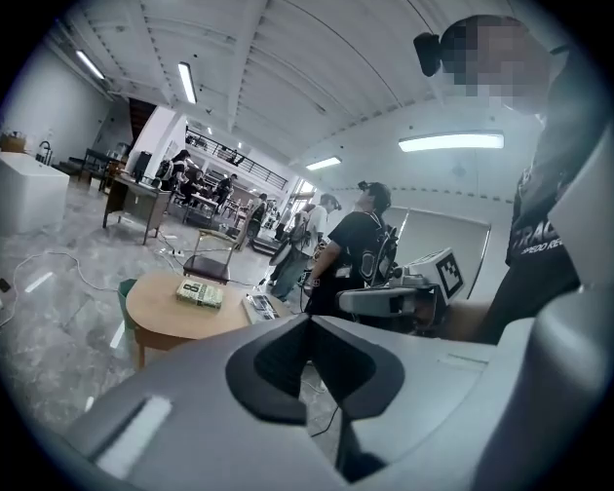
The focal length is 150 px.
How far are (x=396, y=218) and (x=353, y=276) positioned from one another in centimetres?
314.5

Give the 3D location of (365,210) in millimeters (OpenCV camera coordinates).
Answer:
(441, -259, 1039)

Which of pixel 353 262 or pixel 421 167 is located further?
pixel 421 167

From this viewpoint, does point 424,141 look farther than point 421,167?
No

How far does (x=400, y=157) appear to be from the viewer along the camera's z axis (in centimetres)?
208.7

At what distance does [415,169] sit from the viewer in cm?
213.6

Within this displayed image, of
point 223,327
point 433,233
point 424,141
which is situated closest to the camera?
point 223,327

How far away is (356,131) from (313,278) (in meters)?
2.447

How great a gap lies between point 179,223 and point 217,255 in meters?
1.629

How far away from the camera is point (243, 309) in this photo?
2.773ft

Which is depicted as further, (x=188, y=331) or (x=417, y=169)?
(x=417, y=169)

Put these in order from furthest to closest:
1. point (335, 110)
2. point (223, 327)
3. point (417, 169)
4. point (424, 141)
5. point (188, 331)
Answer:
1. point (417, 169)
2. point (335, 110)
3. point (424, 141)
4. point (223, 327)
5. point (188, 331)

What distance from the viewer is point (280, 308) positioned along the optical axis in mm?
1035

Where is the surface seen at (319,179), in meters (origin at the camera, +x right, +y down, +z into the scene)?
(0.402, -2.184, 4.610)

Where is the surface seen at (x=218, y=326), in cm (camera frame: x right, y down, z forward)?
(-43.8, 40.5, 61.3)

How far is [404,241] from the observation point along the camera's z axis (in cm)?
296.7

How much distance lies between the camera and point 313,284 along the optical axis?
41.08 inches

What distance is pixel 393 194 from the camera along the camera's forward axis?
3.283 meters

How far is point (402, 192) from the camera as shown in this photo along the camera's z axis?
121.59 inches

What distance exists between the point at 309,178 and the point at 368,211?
399.5 cm

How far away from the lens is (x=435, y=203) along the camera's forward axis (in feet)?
8.023

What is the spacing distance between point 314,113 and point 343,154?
1125mm

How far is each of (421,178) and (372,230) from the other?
2547mm
